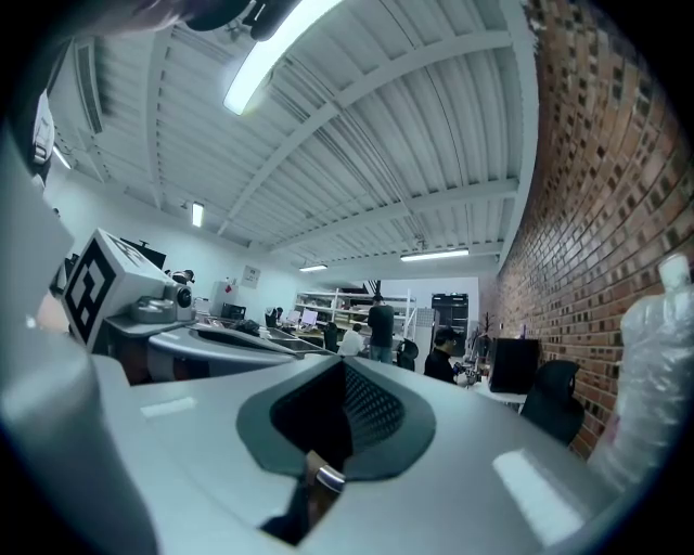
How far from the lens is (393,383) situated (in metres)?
0.072

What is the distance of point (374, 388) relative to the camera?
76 mm

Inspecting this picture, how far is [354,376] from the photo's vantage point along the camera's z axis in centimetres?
9.5

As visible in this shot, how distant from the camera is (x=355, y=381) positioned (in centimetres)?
9.4
